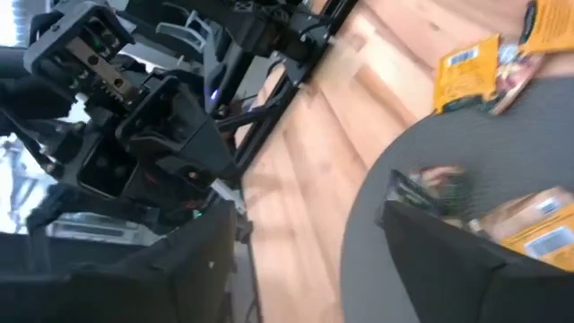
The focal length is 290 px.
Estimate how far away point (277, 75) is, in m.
0.741
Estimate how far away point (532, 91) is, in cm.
25.8
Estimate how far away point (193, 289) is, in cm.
6.9
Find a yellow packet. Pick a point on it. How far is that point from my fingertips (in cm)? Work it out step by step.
Where the fingertips would meet: at (312, 212), depth ≈ 10.9 cm
Yellow packet: at (467, 66), depth ≈ 30.8 cm
Forward = object depth - fingertip depth = 30.8 - 10.9 = 19.9 cm
Right of the fingertips ≈ 18.6 cm
Down from the fingertips ≈ -12.1 cm
Total distance = sqrt(forward^2 + right^2 + down^2) = sqrt(19.9^2 + 18.6^2 + (-12.1)^2) = 29.8 cm
